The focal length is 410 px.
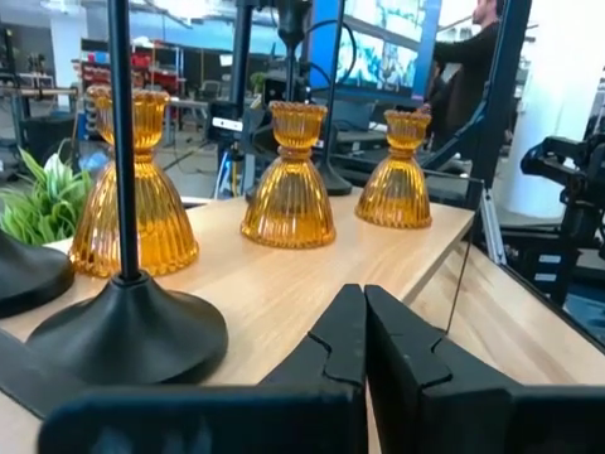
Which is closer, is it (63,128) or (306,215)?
(306,215)

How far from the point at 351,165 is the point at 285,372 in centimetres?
108.5

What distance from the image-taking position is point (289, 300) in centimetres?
20.8

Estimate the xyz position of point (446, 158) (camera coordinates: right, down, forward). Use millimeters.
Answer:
(285, -136, 791)

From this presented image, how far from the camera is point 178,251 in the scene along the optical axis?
0.774ft

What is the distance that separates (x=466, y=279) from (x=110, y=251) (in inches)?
21.45

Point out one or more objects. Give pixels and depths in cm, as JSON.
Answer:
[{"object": "amber holders", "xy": [286, 183], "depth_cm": 28.3}]

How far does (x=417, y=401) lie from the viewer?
61 millimetres

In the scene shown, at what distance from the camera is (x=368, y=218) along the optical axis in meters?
0.349

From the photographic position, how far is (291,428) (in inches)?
1.42

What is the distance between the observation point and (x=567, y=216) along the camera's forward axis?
0.841 m

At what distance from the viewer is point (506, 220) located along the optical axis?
3.010 feet

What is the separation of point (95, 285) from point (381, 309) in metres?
0.169

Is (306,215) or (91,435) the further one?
(306,215)

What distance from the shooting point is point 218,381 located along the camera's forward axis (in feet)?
0.489

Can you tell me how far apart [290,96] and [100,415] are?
0.574m

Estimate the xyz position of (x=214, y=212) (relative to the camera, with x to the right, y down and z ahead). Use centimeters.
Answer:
(-7.2, -1.2, 34.1)
